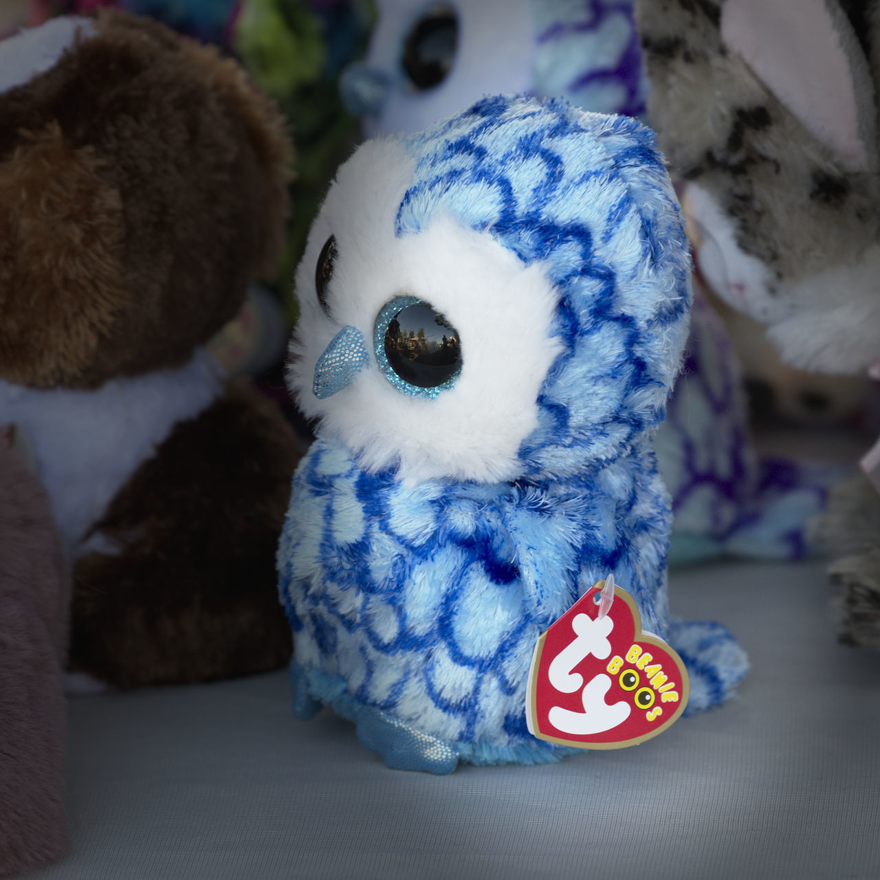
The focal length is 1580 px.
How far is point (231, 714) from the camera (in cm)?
40.2
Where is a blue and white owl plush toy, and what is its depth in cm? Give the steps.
Location: (484, 425)
Endpoints: (431, 768), (531, 103)
Size in pixels = √((531 - 431)² + (768 - 103)²) = 672 px
Real size ≈ 15.0 cm
Distance = focal length × real size / size in pixels = 1580 × 15.0 / 672 = 35.3 cm
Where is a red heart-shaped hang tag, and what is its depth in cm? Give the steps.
Location: (603, 678)
Endpoints: (527, 702), (676, 654)
Size in pixels = √((676 - 527)² + (702 - 654)²) = 157 px
Real size ≈ 3.5 cm
Distance = focal length × real size / size in pixels = 1580 × 3.5 / 157 = 35.2 cm
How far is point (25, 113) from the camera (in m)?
0.397
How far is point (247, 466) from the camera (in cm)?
43.7
